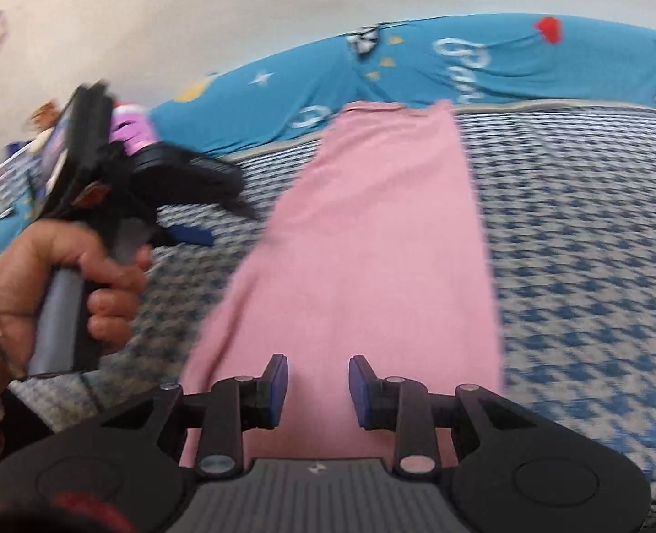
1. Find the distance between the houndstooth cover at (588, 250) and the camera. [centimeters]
Around 20.1 centimeters.
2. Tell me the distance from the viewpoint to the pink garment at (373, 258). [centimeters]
Around 26.4 centimeters.
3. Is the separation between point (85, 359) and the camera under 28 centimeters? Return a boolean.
True
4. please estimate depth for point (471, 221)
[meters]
Around 0.265 meters.
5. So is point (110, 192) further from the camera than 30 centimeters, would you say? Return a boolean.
False
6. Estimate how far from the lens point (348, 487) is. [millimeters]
Around 49 millimeters.
